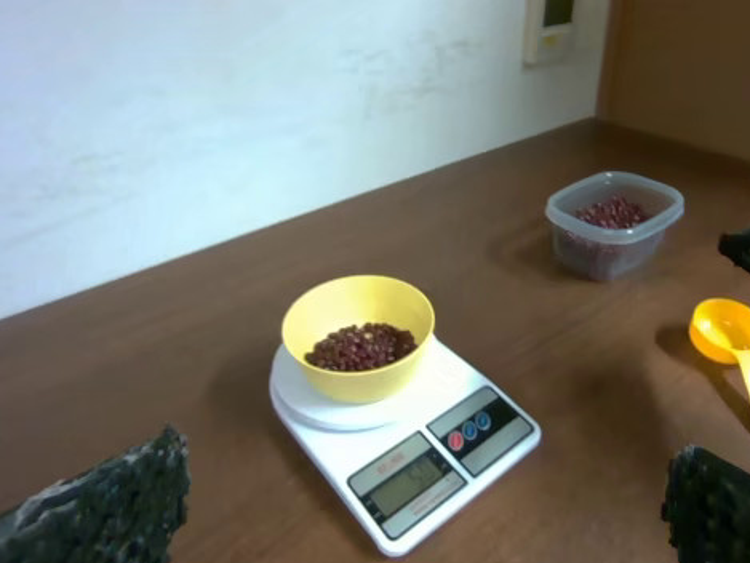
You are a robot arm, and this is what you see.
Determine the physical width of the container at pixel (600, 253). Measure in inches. Something like 6.6 inches.
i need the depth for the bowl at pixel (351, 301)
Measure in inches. Close to 18.1 inches.
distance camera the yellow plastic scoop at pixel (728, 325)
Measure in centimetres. It's 49.6 centimetres away.
